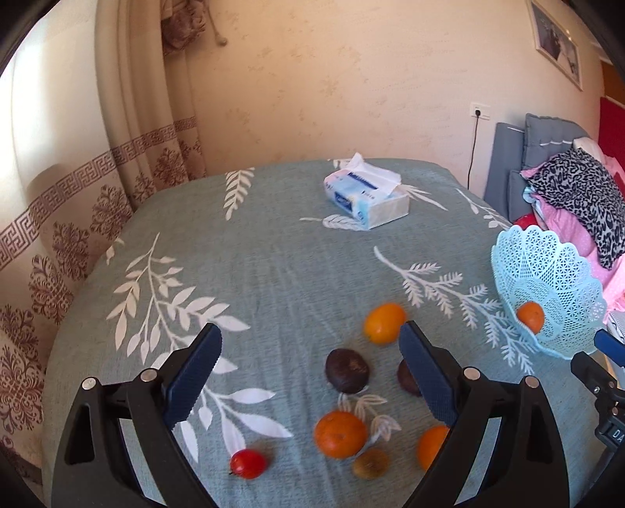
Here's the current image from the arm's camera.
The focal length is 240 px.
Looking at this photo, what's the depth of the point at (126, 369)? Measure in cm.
Approx. 19.1 centimeters.
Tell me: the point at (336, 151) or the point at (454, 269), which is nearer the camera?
The point at (454, 269).
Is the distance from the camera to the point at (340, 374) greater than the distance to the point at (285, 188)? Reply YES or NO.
NO.
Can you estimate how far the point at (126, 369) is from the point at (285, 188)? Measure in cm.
Approx. 40.4 centimeters.
